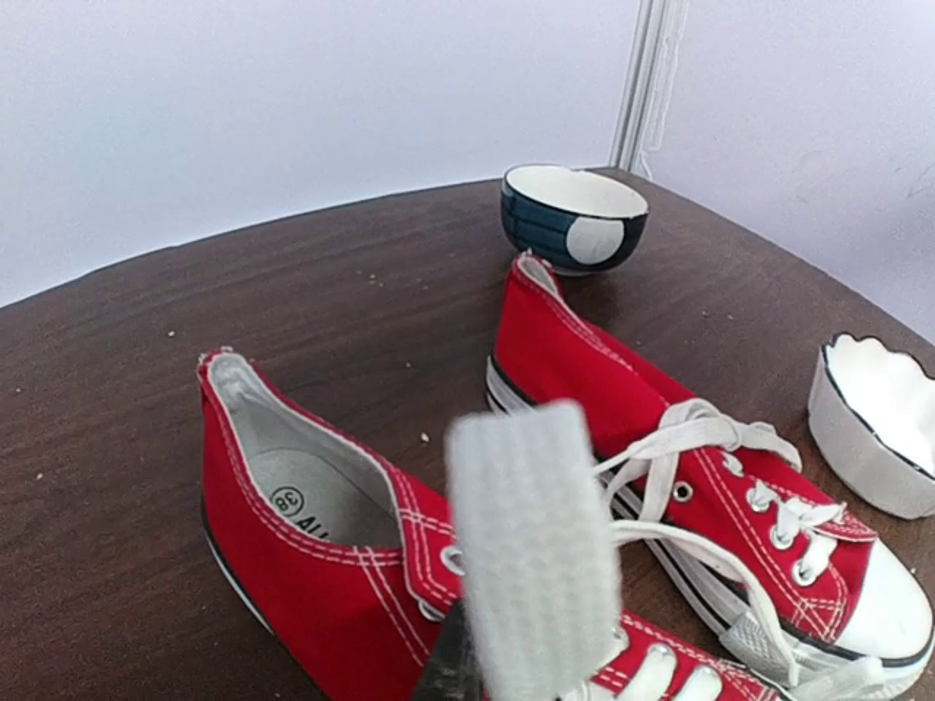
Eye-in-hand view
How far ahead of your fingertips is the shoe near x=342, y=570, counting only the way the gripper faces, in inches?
0.6 inches
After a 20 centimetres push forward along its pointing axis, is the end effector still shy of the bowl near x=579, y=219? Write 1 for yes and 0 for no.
1
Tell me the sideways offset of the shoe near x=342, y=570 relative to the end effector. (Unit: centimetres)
3.5 centimetres to the left
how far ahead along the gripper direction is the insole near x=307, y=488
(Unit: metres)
0.052 metres
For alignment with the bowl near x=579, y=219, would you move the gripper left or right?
right
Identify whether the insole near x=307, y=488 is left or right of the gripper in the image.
left
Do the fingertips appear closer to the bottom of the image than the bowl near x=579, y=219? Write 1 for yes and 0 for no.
1
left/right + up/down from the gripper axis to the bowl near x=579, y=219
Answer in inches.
2.4 inches to the right, then 1.8 inches up
